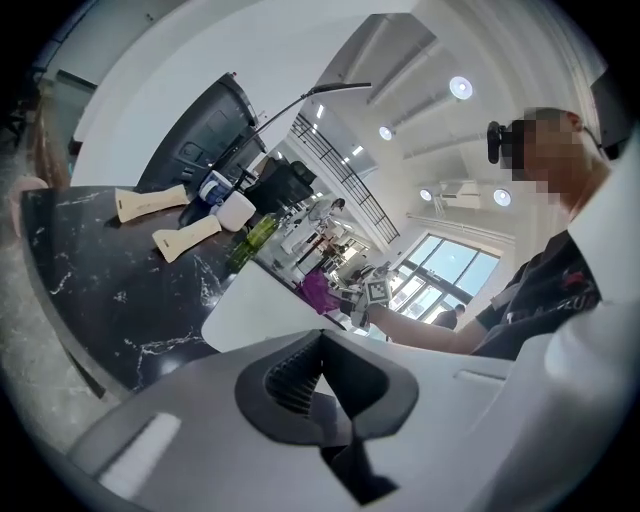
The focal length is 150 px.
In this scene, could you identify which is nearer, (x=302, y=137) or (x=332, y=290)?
(x=332, y=290)

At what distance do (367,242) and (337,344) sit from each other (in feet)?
21.679

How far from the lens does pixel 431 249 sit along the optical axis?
185.87 inches

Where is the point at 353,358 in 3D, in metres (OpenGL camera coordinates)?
(0.019, -0.057, -0.072)

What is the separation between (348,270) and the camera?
5962 mm

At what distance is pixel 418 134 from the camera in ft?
11.478

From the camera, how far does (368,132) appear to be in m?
4.201

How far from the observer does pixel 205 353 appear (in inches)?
4.92

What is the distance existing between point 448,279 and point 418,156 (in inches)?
162.51

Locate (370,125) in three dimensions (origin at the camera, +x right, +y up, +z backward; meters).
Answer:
(1.721, 4.365, -4.019)

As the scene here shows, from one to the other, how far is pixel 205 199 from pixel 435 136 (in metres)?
5.764

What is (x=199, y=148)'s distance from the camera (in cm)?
70.3

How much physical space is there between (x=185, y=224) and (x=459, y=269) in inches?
217.70

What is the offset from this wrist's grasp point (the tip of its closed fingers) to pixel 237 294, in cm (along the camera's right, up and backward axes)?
(-16.2, -2.2, -15.0)

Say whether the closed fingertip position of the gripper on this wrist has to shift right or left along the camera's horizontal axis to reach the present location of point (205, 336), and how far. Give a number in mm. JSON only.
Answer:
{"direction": "left", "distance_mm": 144}

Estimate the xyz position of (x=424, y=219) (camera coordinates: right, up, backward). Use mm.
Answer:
(4113, 1383, -5137)

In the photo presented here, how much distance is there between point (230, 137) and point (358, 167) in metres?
5.425

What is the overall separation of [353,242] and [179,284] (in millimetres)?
6429

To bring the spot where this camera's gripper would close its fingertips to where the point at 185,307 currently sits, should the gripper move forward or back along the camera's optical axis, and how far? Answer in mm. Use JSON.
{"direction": "forward", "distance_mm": 34}

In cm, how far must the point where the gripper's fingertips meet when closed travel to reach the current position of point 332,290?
35.4

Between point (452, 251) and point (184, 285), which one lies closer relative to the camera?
point (184, 285)

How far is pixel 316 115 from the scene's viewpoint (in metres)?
4.116

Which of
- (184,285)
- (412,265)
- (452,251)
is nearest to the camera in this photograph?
(184,285)

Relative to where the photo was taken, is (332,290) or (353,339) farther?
(332,290)

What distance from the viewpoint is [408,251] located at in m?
5.310

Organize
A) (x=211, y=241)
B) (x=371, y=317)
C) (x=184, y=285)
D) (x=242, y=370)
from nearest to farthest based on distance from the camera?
(x=242, y=370) < (x=184, y=285) < (x=211, y=241) < (x=371, y=317)

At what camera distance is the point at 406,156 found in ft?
14.455
